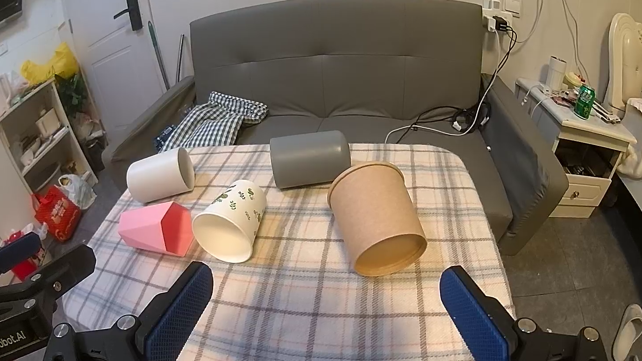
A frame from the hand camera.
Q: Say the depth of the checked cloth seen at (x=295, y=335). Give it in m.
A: 0.223 m.
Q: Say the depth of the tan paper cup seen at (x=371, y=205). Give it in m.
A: 0.243 m.
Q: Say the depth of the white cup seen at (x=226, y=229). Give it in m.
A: 0.296 m.
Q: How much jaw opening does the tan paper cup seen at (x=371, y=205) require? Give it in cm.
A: 7.2 cm.
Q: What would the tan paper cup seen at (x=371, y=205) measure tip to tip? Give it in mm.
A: 117 mm.
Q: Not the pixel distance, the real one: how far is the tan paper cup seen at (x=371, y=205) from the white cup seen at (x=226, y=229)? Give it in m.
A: 0.168 m.
